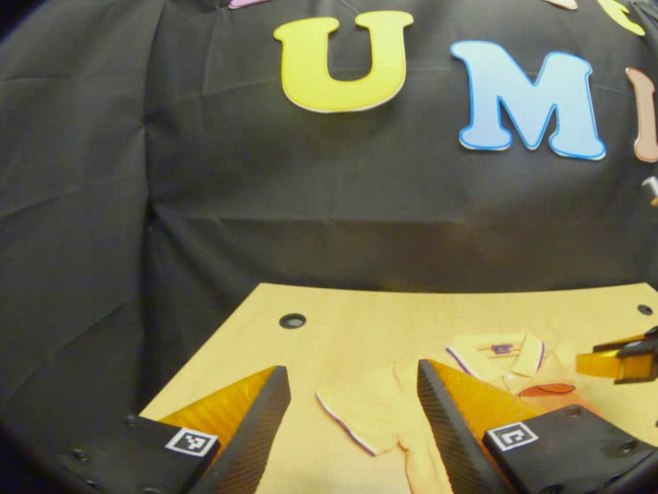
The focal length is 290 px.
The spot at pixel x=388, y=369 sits 16.5 inches from the camera.
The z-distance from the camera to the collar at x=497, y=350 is 16.4 inches.
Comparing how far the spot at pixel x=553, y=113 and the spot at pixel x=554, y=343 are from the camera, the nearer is the spot at pixel x=554, y=343.
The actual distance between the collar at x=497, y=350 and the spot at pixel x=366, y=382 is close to 9.6 inches.
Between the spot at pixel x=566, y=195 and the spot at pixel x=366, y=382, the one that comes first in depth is the spot at pixel x=366, y=382.
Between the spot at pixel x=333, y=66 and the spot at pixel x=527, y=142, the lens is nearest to the spot at pixel x=527, y=142.
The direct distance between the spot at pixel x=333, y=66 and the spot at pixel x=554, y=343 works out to 34.6 inches.
